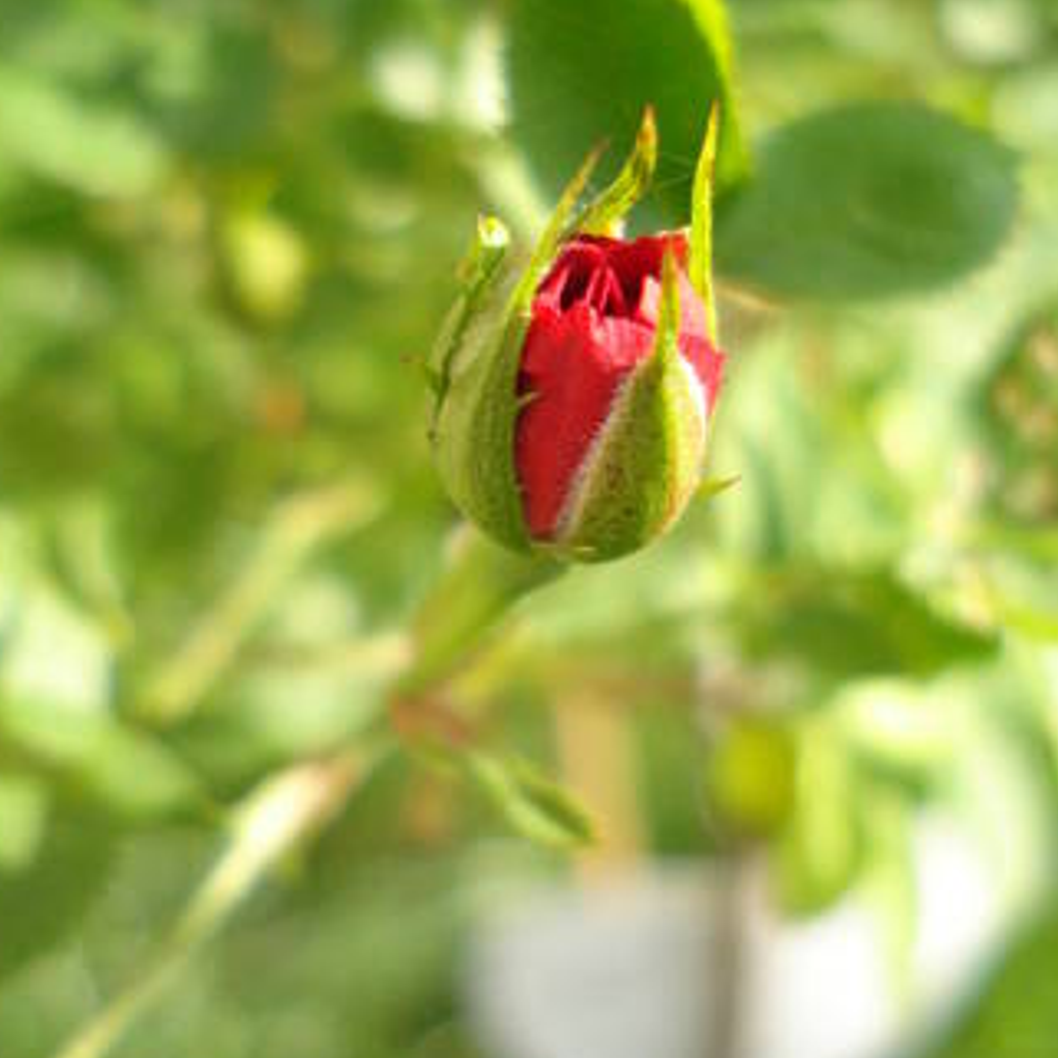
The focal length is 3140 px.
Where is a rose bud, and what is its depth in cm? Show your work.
Pixel: (581, 374)
Edges: (532, 548), (650, 110)
Span in pixels = √((650 - 532)² + (548 - 110)²) = 454 px
Actual span ≈ 2.6 cm
Distance from the camera = focal length × actual span / span in pixels = 3140 × 2.6 / 454 = 18.0 cm
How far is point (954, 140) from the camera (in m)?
0.232
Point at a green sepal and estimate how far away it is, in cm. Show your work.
Pixel: (492, 370)
Edges: (466, 512), (598, 146)
Span in pixels = √((598 - 466)² + (512 - 146)²) = 389 px
Actual span ≈ 2.2 cm
Distance from the camera = focal length × actual span / span in pixels = 3140 × 2.2 / 389 = 17.8 cm
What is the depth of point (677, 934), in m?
0.517
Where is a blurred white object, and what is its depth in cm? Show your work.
Pixel: (654, 997)
Edges: (476, 1029), (997, 950)
Span in pixels = √((997 - 476)² + (1029 - 950)²) = 527 px
Actual span ≈ 8.7 cm
Distance from the camera = focal length × actual span / span in pixels = 3140 × 8.7 / 527 = 51.8 cm
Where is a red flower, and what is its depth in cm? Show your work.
Pixel: (594, 357)
Edges: (529, 529), (664, 232)
Span in pixels = √((664 - 529)² + (529 - 232)²) = 326 px
Actual span ≈ 1.8 cm
Distance from the camera = focal length × actual span / span in pixels = 3140 × 1.8 / 326 = 17.3 cm
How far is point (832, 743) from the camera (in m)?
0.305
